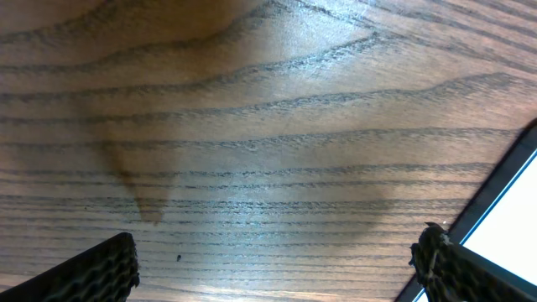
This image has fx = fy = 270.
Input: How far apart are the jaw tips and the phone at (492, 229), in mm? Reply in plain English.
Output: It measures 108 millimetres.
